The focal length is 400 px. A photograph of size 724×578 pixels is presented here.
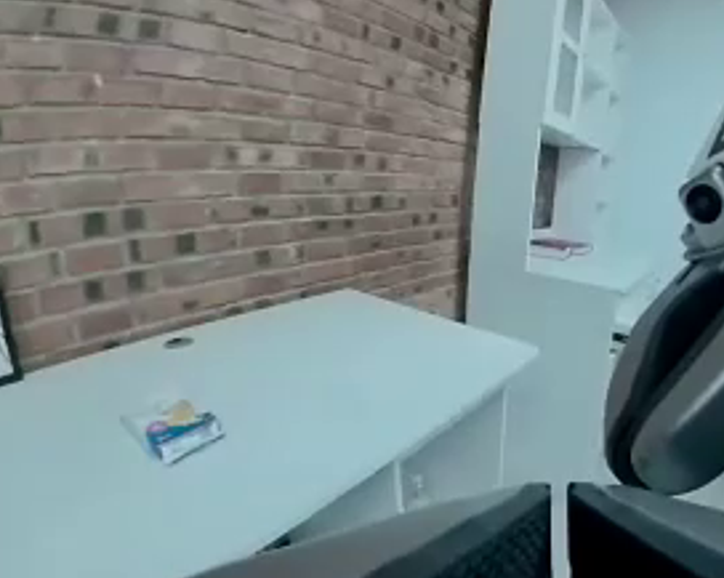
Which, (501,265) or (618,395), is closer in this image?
(618,395)

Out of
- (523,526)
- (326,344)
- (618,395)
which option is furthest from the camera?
(326,344)

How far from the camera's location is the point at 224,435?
1.845ft

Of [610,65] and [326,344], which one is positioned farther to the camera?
[610,65]

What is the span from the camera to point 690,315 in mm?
121

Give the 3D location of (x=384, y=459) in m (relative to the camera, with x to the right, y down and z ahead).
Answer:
(0.018, 0.208, 0.492)

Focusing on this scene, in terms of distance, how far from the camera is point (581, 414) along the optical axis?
4.084 ft

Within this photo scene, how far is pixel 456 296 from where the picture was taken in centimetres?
161.1

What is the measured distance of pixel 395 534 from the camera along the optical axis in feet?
0.27

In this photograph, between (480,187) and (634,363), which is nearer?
(634,363)

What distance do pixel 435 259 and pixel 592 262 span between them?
659 millimetres

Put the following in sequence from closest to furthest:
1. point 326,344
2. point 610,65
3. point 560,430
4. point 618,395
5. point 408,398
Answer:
point 618,395, point 408,398, point 326,344, point 560,430, point 610,65

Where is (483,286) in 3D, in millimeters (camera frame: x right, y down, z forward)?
(442, -10, 1471)

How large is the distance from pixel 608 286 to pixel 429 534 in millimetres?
1267

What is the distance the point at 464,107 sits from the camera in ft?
4.56

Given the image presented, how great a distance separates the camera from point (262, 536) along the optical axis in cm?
39.2

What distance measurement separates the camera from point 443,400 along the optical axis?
0.60 metres

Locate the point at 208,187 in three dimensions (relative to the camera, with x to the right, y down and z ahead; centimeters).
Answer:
(-34.0, -21.3, 92.8)

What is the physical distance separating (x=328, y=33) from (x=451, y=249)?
858mm

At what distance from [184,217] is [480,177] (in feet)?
3.14

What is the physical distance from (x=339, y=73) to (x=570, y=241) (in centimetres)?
136.0

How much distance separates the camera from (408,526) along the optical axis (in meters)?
0.09

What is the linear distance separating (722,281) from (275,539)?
44.9 centimetres
